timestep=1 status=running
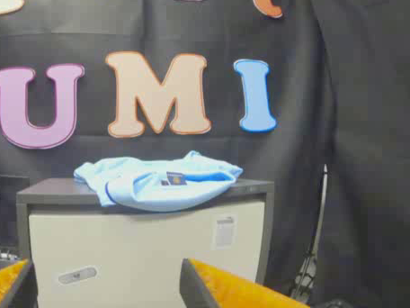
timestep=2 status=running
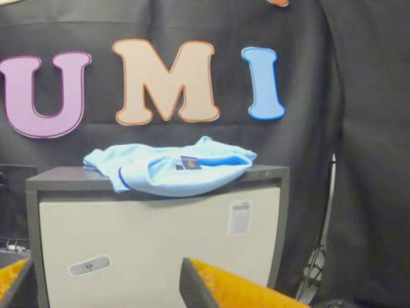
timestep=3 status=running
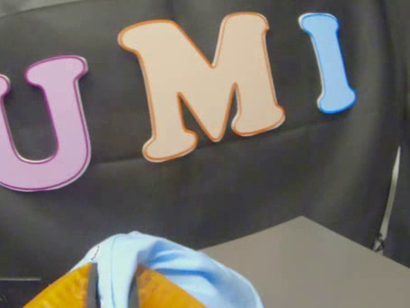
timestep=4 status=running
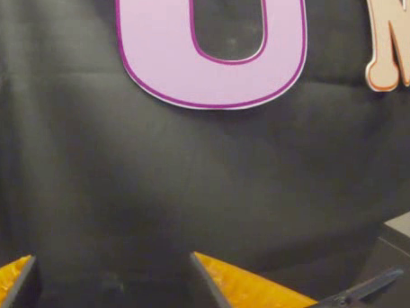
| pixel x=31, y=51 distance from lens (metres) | 0.31 |
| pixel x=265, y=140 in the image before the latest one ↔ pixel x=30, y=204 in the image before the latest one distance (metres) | 0.54 |
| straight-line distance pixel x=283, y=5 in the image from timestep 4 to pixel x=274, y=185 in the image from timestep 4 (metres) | 0.31 |
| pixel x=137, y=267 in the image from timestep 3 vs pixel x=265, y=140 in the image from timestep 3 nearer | pixel x=137, y=267 in the image from timestep 3 |
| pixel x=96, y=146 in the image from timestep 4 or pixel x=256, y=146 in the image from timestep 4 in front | pixel x=96, y=146 in the image from timestep 4 |
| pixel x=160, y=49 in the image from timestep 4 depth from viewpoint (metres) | 0.36 |
